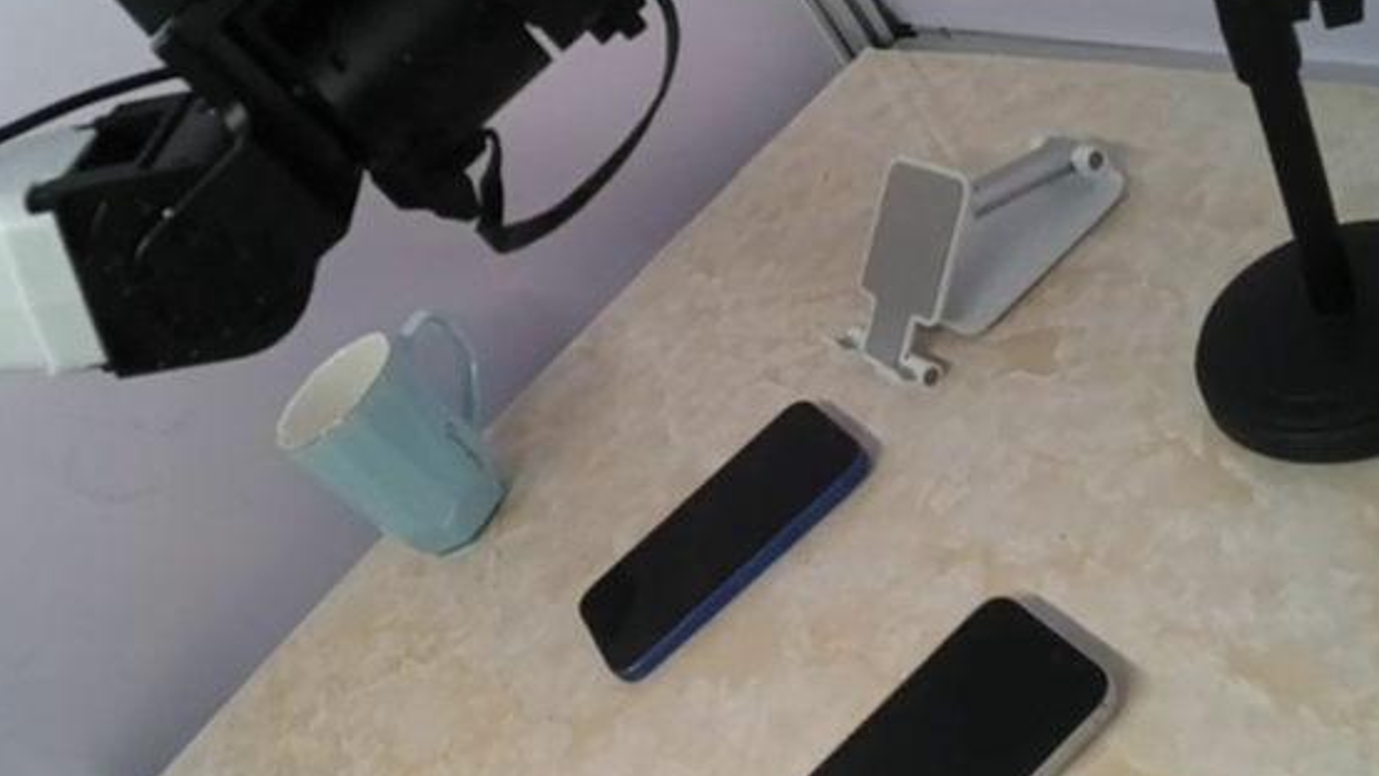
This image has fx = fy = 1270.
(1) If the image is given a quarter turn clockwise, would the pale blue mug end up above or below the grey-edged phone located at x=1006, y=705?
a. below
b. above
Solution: b.
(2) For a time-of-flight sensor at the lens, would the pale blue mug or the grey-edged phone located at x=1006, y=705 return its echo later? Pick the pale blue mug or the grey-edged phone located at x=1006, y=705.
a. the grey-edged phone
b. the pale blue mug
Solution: b.
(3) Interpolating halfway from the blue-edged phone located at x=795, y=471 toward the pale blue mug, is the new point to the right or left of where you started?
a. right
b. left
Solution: b.
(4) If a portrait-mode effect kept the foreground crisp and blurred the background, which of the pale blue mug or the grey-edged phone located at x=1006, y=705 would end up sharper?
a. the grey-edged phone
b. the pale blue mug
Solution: a.
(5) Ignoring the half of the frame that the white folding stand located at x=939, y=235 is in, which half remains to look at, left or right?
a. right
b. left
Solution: b.
